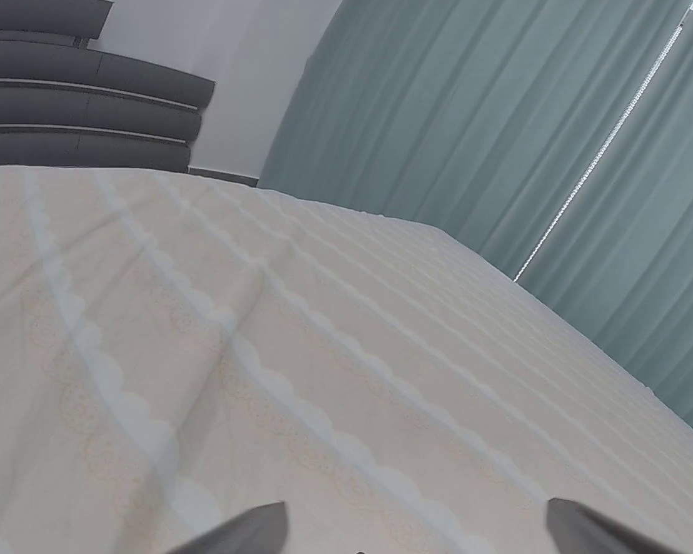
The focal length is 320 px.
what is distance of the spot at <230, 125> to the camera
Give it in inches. Roughly 71.2 in from the viewpoint.
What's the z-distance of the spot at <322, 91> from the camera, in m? It's about 1.795 m away.
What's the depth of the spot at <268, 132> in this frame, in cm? The camera is 199.4 cm from the spot at <268, 132>.
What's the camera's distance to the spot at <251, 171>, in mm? Looks like 2091 mm.
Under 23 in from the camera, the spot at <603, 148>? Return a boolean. False
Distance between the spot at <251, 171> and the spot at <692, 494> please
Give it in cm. roughly 237.6 cm
